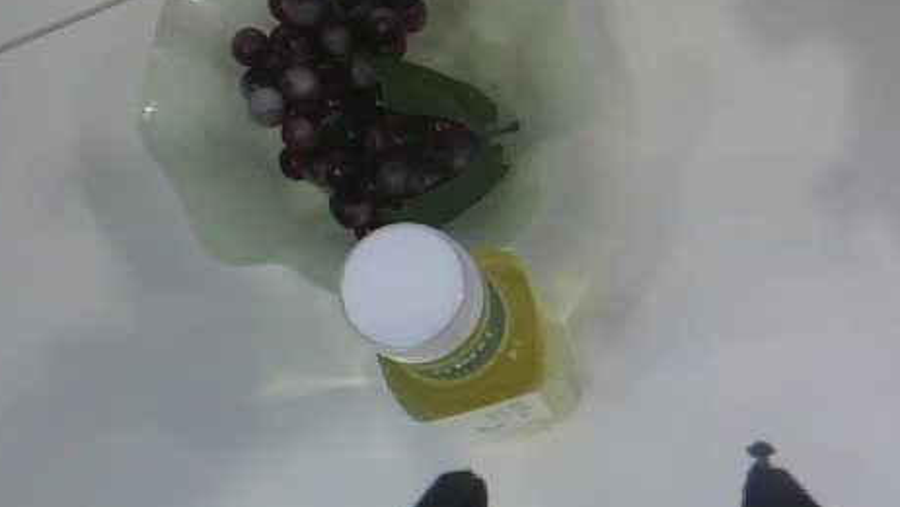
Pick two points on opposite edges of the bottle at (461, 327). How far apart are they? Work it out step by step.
Physical size ≈ 6.1 cm
Opposite edges: (385, 373), (531, 287)
Apparent size = √((531 - 385)² + (373 - 287)²) = 169 px
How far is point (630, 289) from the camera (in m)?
0.486
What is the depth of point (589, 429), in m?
0.471
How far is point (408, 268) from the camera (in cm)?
28.3
